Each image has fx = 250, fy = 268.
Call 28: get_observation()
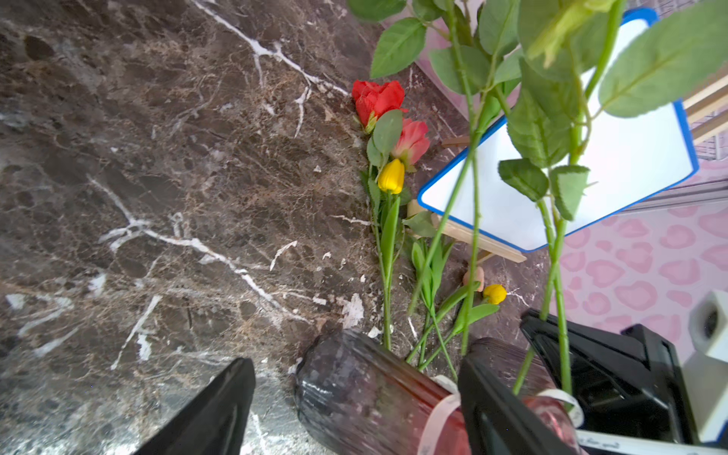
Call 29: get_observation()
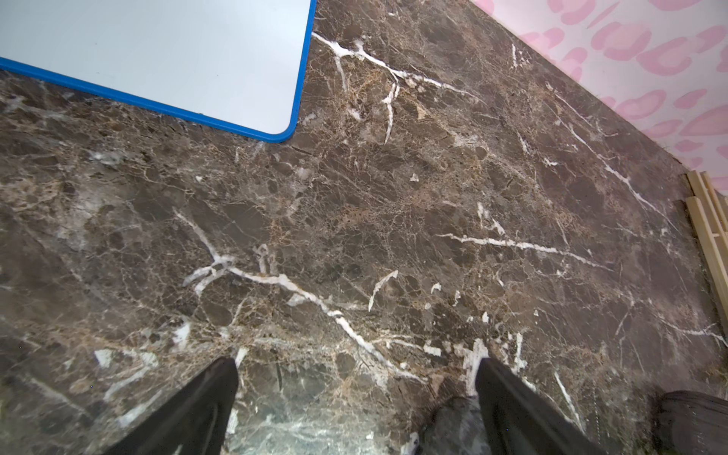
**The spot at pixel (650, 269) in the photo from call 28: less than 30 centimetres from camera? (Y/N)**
N.

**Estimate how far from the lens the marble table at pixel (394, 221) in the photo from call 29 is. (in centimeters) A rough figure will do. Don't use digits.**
Twenty-four centimetres.

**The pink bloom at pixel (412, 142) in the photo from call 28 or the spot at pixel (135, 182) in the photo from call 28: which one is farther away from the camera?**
The pink bloom at pixel (412, 142) in the photo from call 28.

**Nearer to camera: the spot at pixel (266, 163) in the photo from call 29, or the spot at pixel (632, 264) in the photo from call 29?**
The spot at pixel (266, 163) in the photo from call 29.

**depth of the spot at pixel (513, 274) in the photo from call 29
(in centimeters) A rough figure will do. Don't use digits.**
Twenty-seven centimetres.

